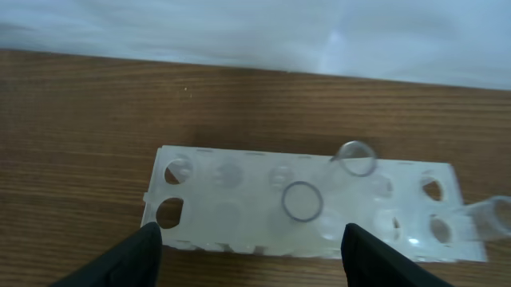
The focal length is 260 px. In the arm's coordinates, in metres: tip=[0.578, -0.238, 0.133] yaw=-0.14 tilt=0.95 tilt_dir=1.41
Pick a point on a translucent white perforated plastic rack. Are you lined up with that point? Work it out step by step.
Translucent white perforated plastic rack: at (235, 220)
Where the gripper would land, going straight down: (248, 252)
Gap right in the picture ≈ -0.008 m
Gap up in the picture ≈ 0.016 m
Picture right, in the arm's axes = (cos(yaw), sin(yaw)) = (cos(-0.14), sin(-0.14)) = (0.990, -0.140)
Picture up, in the arm's axes = (-sin(yaw), cos(yaw)) = (0.140, 0.990)
Move = gap right · picture right + gap up · picture up = -0.008 · (0.990, -0.140) + 0.016 · (0.140, 0.990) = (-0.006, 0.017) m
New position = tip + move = (0.578, -0.238) + (-0.006, 0.017) = (0.572, -0.221) m
Distance to move = √((-0.006)² + 0.017²) = 0.018 m
Lined up (within 0.02 m)? 0.018 < 0.02, so yes
